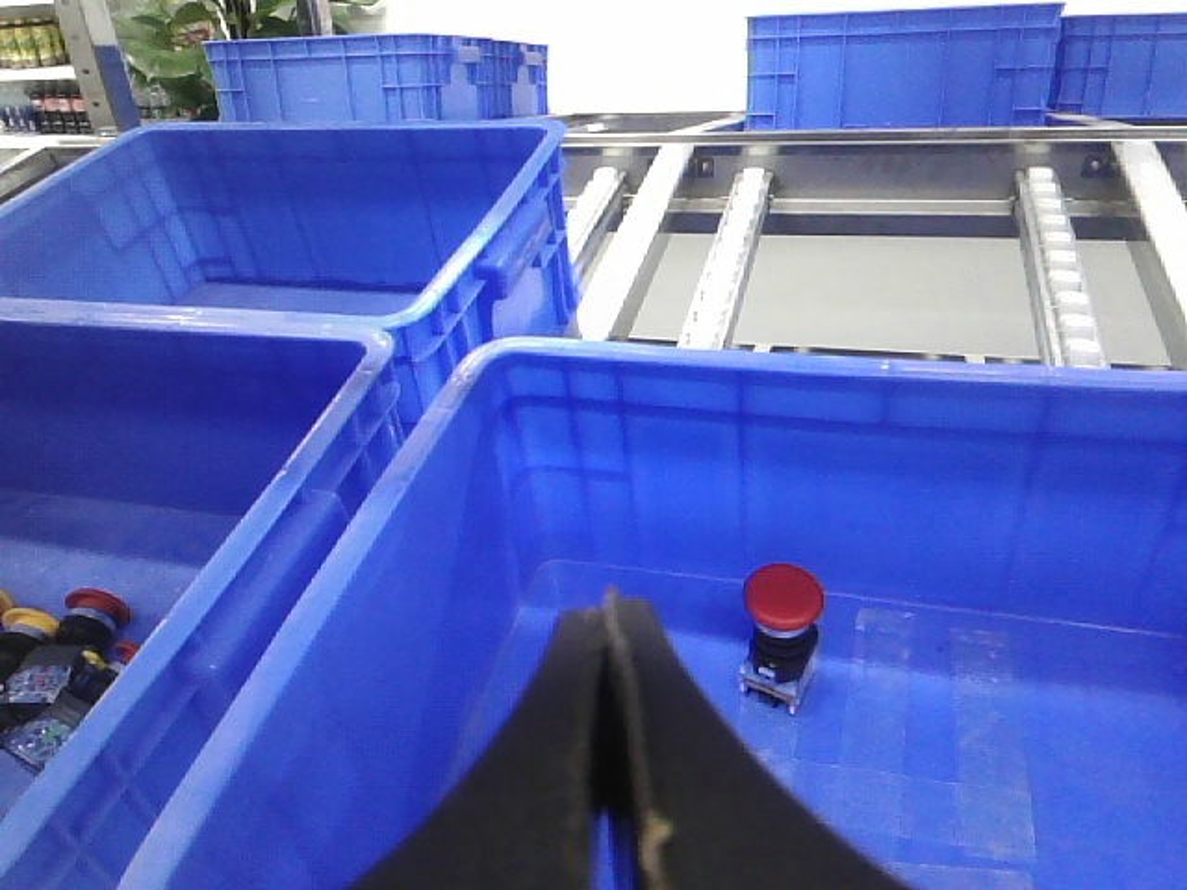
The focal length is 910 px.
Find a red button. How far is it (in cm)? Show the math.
Pixel: (785, 594)
Opposite edges: (746, 597), (822, 597)
Span in the image = 822 − 746 = 76 px
Physical span ≈ 3.6 cm
Distance = focal length × physical span ÷ span in the image = 910 × 3.6 ÷ 76 = 43.1 cm
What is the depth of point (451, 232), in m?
0.83
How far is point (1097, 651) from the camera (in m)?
0.48
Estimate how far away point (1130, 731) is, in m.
0.45
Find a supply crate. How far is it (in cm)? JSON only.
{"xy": [970, 65], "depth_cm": 130.6}
